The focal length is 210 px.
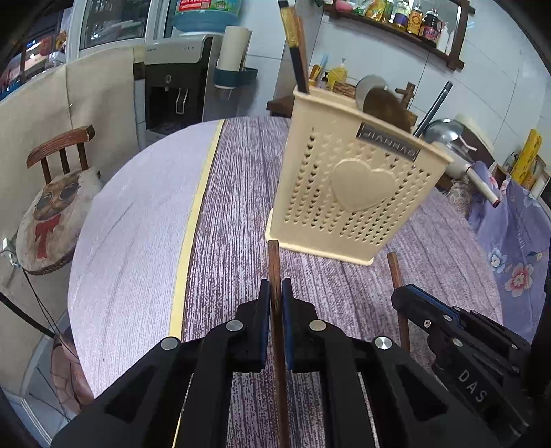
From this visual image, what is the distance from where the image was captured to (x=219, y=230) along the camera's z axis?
8.80 inches

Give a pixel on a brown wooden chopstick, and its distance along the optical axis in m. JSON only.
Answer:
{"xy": [274, 261], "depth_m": 0.134}

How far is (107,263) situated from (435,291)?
15.67 inches

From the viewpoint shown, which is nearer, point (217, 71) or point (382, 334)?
point (382, 334)

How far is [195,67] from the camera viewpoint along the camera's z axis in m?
0.483

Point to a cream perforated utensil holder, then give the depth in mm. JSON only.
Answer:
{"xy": [354, 192], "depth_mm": 161}

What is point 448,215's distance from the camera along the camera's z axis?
1.245ft

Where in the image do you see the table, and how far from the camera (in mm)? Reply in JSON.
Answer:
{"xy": [137, 241], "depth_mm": 190}

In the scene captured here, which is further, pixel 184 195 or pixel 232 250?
pixel 184 195

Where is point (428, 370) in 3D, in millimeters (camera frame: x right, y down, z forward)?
(163, 150, 143)

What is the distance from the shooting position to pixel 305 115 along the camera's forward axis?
0.124 m

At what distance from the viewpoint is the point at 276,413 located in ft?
0.374

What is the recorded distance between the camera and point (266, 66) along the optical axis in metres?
0.652

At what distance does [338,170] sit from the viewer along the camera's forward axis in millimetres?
149

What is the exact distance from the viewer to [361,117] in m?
0.116

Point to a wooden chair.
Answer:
(58, 192)

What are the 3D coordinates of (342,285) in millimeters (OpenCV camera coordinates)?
(68, 56, 206)

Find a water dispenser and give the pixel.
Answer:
(175, 90)

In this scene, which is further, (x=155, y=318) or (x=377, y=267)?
(x=377, y=267)

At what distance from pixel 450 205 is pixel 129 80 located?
117.0cm

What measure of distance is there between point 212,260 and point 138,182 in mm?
175

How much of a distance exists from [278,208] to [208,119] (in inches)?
26.56
